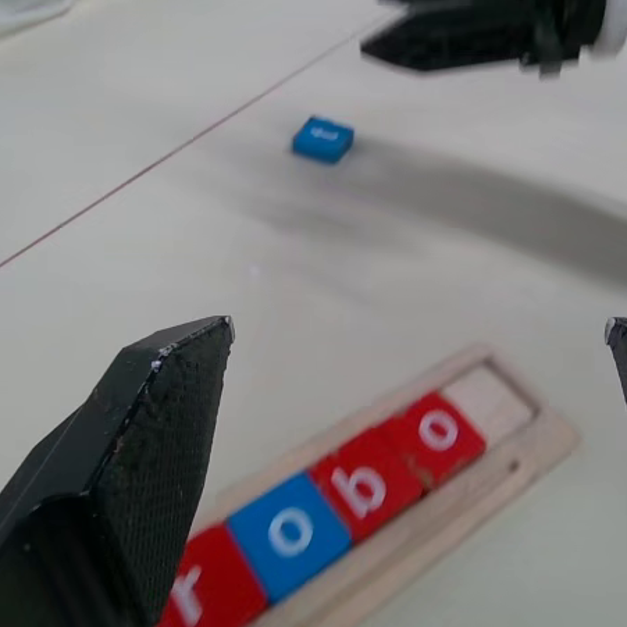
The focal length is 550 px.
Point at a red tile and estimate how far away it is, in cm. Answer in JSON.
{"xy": [363, 478], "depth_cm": 19.7}
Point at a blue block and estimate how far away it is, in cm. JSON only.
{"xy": [289, 534], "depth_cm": 18.1}
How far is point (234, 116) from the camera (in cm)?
35.6
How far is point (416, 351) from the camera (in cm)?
24.6
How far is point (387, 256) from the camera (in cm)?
28.5
